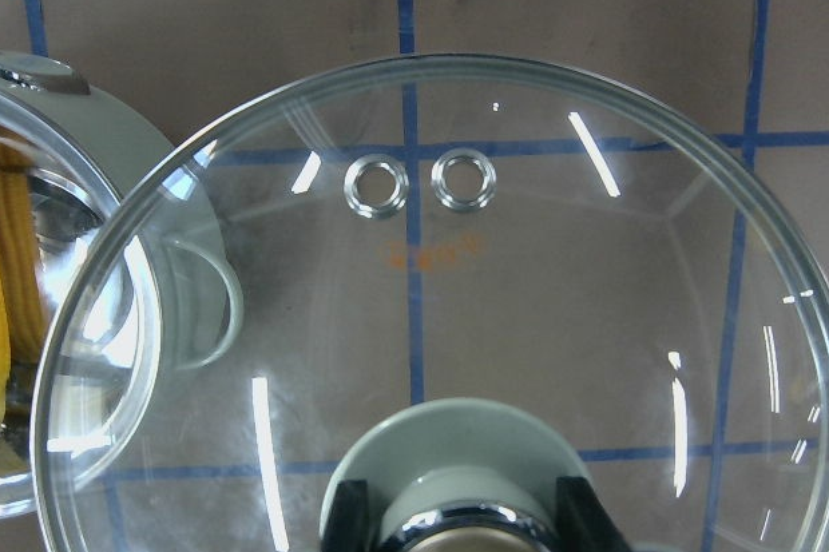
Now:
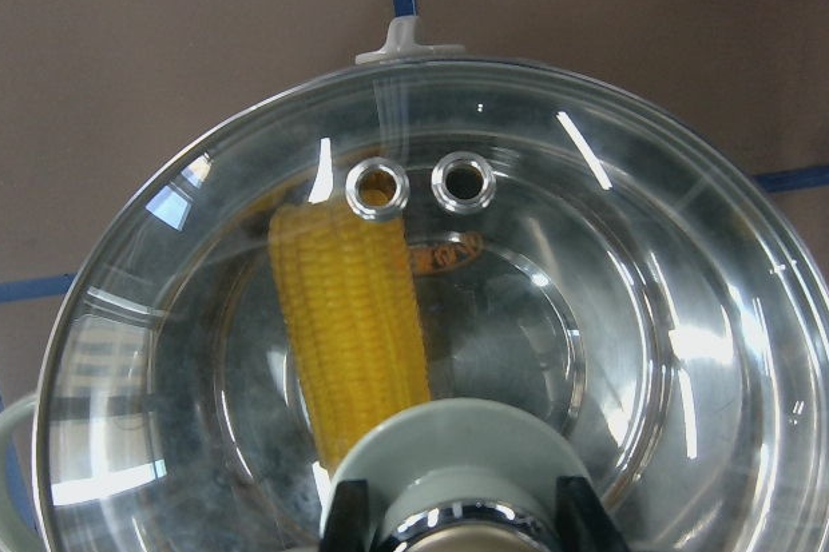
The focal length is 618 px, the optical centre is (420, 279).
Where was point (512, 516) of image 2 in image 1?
moved
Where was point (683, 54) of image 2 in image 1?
[238, 54]
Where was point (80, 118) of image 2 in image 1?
out of view
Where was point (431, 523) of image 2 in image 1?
moved
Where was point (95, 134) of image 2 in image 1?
out of view
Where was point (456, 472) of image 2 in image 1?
moved
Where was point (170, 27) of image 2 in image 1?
out of view
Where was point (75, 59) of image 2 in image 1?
out of view
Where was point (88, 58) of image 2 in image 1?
out of view
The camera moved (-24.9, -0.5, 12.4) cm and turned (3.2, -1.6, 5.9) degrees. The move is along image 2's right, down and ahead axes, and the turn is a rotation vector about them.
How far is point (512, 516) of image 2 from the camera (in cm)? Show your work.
In image 1: it moved, so can't triangulate
Depth ~ 13.1 cm
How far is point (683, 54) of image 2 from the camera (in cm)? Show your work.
In image 1: (238, 54)
Lens distortion: small
Without the rotation = (238, 54) rotated by (-3.2, 1.6, -5.9) degrees = (240, 112)
Disparity in x = 240 - 683 = -443 px
Pixels from centre = 240 - 420 = -180 px
Depth = (focal length * move right - pixels from centre * move ahead) / disparity = (618 * (-24.9) - (-180) * 12.4) / (-443) = (-15388.2 - (-2232)) / (-443) = -13156.2 / (-443) = 29.7 cm
